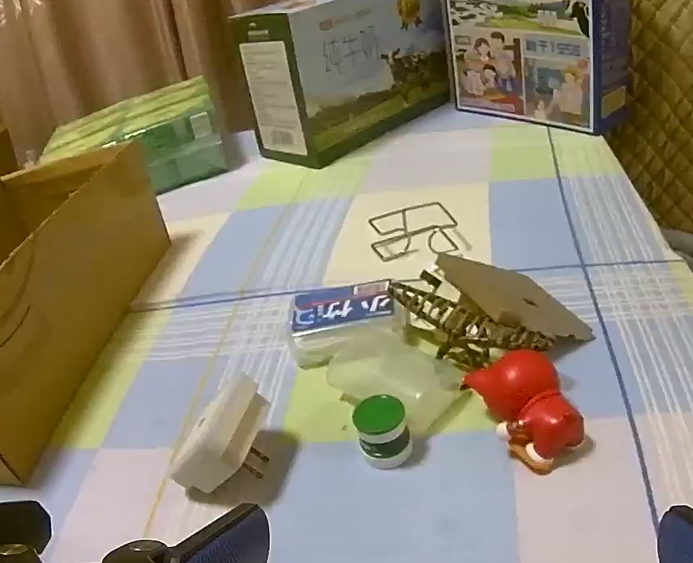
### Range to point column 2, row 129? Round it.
131 centimetres

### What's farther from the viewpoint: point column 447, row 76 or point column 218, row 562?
point column 447, row 76

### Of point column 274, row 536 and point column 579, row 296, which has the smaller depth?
point column 274, row 536

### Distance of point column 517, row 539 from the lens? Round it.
28 centimetres

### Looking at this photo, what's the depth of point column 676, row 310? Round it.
40 centimetres

